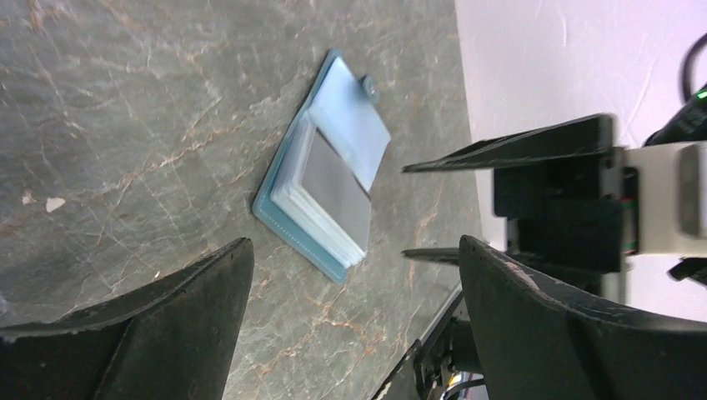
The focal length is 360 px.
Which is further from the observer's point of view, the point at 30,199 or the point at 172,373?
the point at 30,199

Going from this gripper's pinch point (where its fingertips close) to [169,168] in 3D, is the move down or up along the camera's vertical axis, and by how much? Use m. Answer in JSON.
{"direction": "up", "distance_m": 0.034}

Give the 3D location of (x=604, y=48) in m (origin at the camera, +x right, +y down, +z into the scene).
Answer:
(0.391, -0.243, 0.569)

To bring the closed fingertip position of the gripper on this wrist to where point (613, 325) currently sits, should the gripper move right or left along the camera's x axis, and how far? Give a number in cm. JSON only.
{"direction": "right", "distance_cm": 4.5}

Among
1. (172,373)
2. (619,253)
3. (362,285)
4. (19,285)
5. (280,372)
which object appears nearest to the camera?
(172,373)

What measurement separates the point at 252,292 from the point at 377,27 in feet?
0.95

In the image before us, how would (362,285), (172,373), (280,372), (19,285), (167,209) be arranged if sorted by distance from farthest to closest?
(362,285)
(280,372)
(167,209)
(19,285)
(172,373)

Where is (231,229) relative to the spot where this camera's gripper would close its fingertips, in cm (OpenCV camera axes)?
(-6.9, -0.3, 4.9)

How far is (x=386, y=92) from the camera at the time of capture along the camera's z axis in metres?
0.38

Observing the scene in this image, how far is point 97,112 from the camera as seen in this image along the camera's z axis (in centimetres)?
14.6

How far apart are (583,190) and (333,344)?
199 millimetres

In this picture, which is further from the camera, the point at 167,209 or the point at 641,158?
the point at 641,158

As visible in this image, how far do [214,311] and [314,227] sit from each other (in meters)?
0.12

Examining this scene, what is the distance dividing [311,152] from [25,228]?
14.4cm

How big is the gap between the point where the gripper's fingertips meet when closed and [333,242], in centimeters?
10.0

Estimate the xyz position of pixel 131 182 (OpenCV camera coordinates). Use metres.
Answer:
(-0.099, -0.008, 0.156)

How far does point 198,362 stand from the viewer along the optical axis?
98 mm

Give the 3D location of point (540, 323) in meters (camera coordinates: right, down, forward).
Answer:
(0.042, 0.028, 0.083)

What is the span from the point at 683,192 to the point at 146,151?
0.857 ft

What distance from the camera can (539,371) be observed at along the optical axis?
0.08 meters

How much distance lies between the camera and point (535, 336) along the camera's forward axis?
0.279ft

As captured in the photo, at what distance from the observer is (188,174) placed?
17.9 centimetres

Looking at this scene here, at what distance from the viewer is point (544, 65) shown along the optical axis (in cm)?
61.4

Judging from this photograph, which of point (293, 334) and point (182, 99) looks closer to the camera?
point (182, 99)

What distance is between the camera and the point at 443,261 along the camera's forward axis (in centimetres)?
24.1

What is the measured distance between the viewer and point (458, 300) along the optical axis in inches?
20.27
